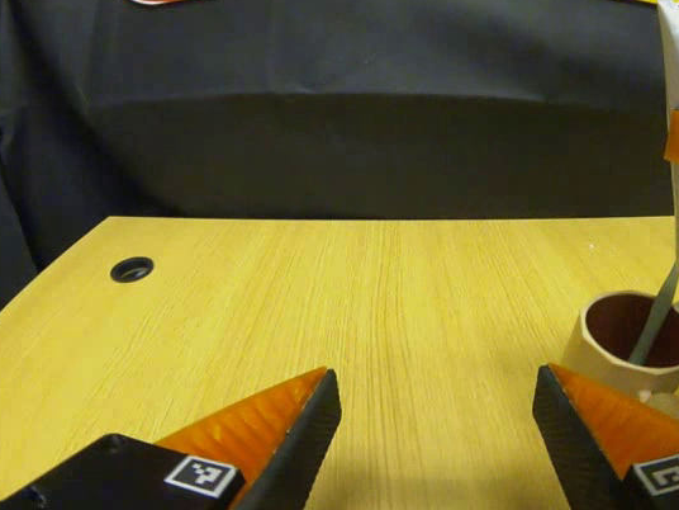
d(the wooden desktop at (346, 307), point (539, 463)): 0.225 m
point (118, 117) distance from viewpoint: 0.495 m
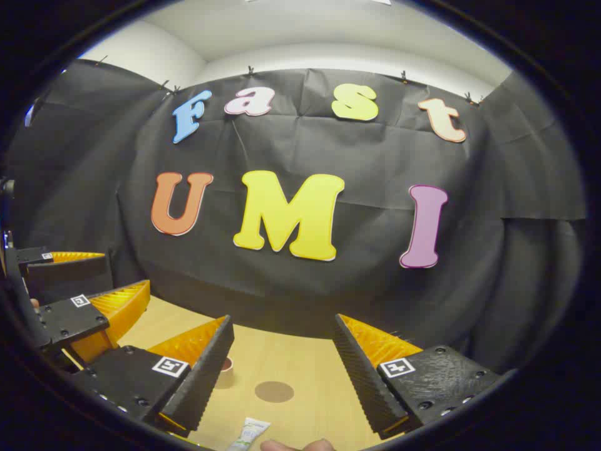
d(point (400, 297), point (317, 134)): 0.664 m
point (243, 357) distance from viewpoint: 0.514 m
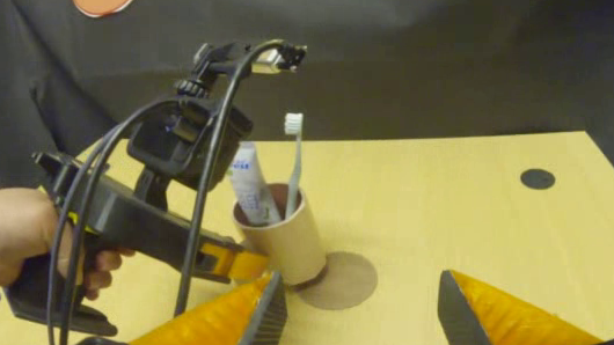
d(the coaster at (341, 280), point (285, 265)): 0.095 m
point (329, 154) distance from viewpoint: 0.682 m
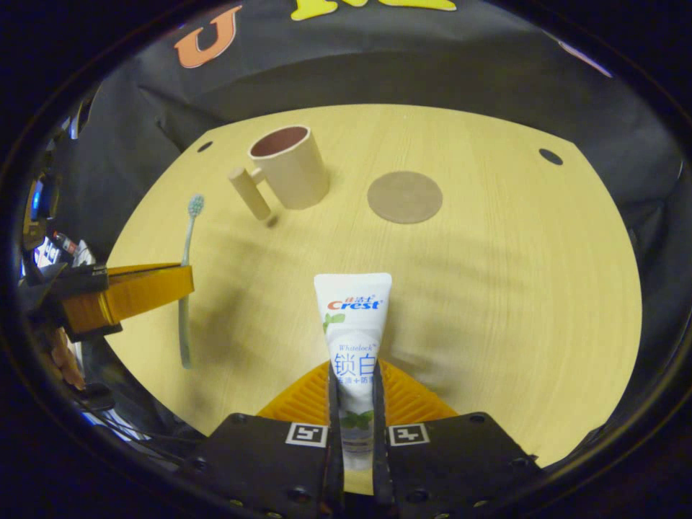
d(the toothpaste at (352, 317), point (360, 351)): 0.024 m
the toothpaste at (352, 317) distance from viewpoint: 0.133 m
